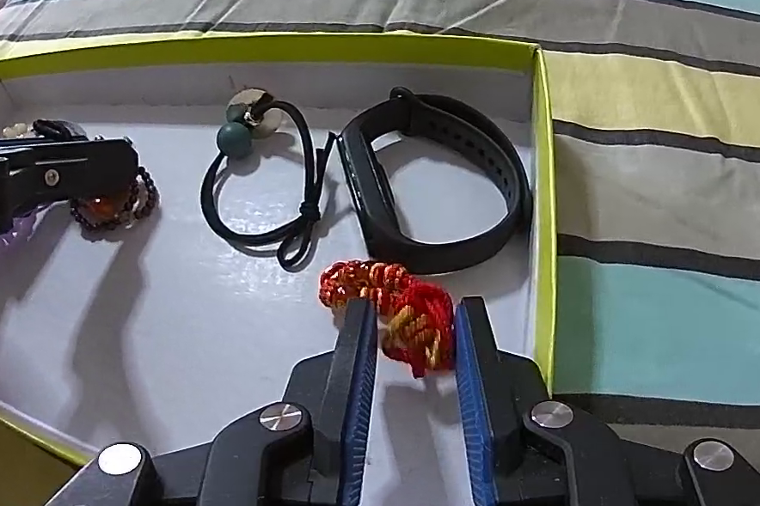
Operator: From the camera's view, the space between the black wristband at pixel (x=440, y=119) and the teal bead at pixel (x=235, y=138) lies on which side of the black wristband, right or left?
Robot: left
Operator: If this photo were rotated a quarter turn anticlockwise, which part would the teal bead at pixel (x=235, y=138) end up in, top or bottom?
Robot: bottom
